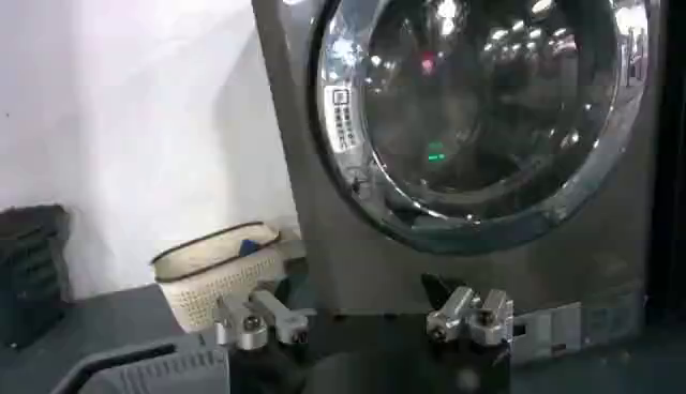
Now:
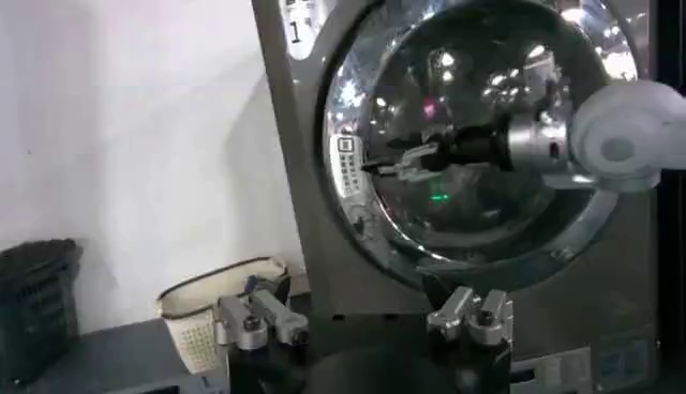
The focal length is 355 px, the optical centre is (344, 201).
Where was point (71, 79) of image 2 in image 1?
[45, 34]
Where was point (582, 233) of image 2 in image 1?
[579, 191]
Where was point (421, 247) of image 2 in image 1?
[419, 206]
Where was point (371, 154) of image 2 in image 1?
[367, 112]
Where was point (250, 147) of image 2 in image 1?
[240, 108]
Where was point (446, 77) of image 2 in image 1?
[445, 30]
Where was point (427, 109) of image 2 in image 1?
[425, 65]
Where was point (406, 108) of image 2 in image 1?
[403, 64]
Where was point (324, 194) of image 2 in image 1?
[318, 150]
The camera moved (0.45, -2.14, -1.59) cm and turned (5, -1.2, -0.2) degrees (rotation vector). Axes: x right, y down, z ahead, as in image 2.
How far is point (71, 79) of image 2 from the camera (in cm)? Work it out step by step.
Same point in image 1: (45, 34)
Lens distortion: small
Corrected for the turn = (45, 34) rotated by (-5, 1.2, 0.2) degrees = (68, 72)
Disparity in y = 72 - 79 = -7 px, too small to triangulate
Estimated depth ≈ 133.3 cm
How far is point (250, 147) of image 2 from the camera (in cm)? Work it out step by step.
Same point in image 1: (240, 108)
Lens distortion: small
Corrected for the turn = (240, 108) rotated by (-5, 1.2, 0.2) degrees = (250, 141)
Disparity in y = 141 - 147 = -6 px, too small to triangulate
Estimated depth ≈ 140.7 cm
